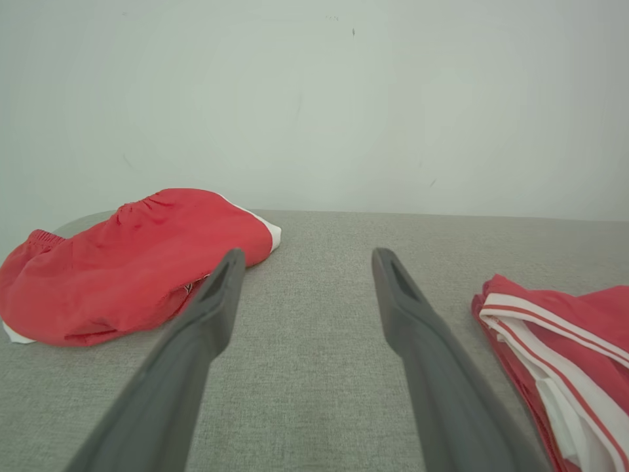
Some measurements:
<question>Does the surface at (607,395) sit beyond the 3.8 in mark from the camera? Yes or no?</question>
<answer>yes</answer>
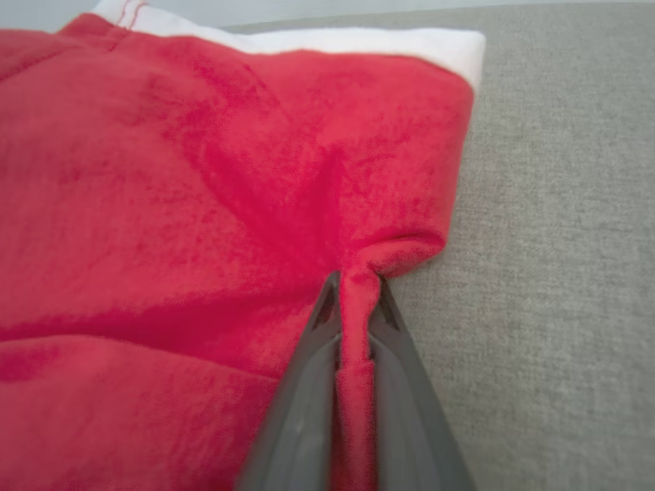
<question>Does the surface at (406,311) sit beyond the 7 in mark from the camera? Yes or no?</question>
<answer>no</answer>
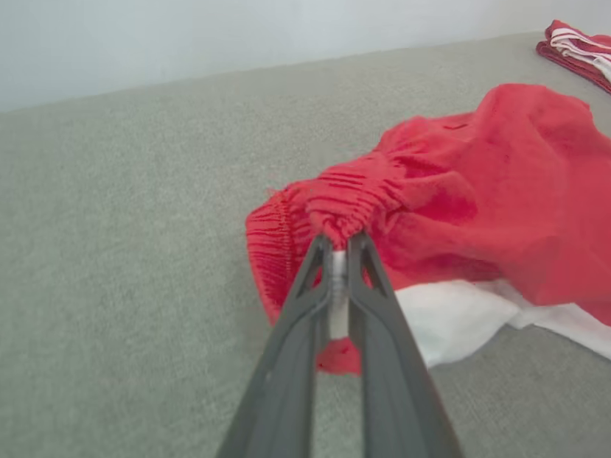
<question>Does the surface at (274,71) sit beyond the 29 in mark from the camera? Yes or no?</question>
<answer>no</answer>
